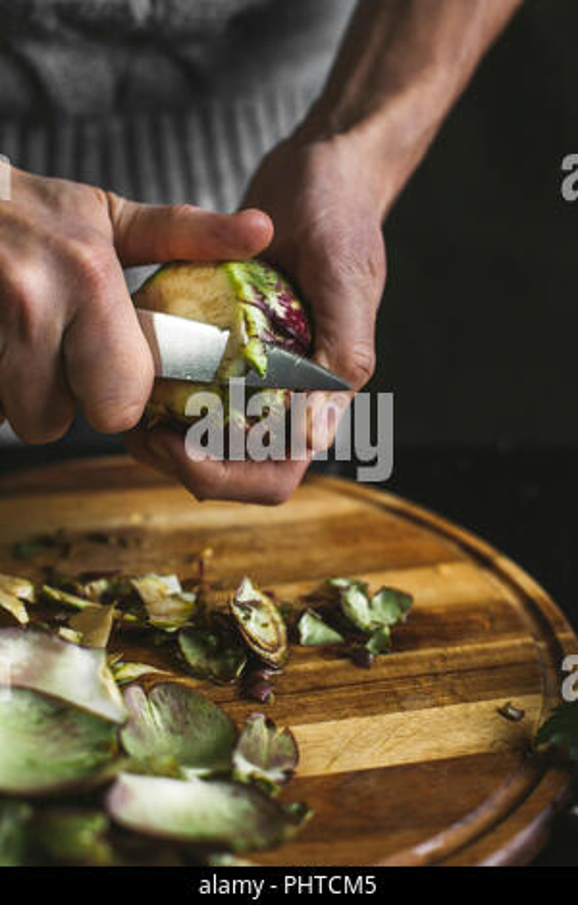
camera-to-surface at <243, 401> minus camera-to-discarded artichoke leaf @ <201, 811>? No need to be exact. About 83 mm.
What's the difference between how far the surface at <6, 559> is and how far the paring knife @ <209, 353> is from the camera? No need to be exact. About 90 mm.
Camera-wise, the surface at <214, 518> or the surface at <359, 620>, which is closer? The surface at <359, 620>.
